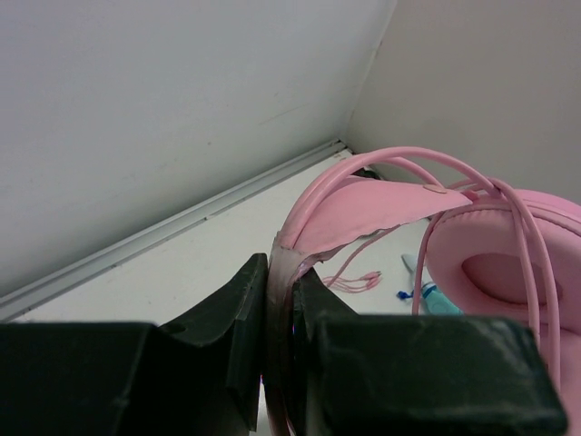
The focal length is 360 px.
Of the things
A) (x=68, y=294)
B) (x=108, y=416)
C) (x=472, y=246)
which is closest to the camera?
(x=108, y=416)

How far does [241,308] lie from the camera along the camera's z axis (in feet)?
0.286

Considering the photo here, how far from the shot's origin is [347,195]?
13.6cm

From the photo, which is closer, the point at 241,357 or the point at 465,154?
the point at 241,357

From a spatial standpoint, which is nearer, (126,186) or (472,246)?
(472,246)

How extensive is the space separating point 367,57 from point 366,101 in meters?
0.130

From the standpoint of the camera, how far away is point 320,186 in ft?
0.450

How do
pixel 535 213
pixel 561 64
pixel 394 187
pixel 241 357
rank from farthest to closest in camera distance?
1. pixel 561 64
2. pixel 535 213
3. pixel 394 187
4. pixel 241 357

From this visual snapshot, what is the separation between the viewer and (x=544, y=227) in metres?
0.175

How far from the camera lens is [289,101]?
0.812 m

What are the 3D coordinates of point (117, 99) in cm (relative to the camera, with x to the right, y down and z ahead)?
(-25.8, -18.2, 51.8)

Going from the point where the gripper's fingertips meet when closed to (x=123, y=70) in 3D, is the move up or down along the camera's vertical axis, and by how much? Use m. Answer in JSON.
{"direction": "up", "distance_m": 0.230}

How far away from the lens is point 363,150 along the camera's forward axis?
1109 millimetres

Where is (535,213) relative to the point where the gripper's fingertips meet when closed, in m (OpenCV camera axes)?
(0.128, -0.021, 0.028)

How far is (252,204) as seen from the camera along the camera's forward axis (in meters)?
0.845

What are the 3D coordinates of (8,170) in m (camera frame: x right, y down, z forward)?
(-0.390, -0.072, 0.480)

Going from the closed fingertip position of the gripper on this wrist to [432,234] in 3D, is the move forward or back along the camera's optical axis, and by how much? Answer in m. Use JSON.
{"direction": "forward", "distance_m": 0.068}

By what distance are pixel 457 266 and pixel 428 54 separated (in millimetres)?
765

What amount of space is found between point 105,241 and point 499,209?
72.6 cm

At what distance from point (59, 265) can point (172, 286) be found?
220mm

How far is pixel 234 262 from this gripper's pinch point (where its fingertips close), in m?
0.607

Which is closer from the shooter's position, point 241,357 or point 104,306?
point 241,357

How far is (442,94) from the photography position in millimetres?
847

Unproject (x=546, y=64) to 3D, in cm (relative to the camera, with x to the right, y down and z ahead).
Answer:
(49.0, -30.6, 67.7)

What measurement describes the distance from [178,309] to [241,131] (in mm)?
391

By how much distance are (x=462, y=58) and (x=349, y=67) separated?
25.9 centimetres

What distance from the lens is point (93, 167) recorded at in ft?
1.882
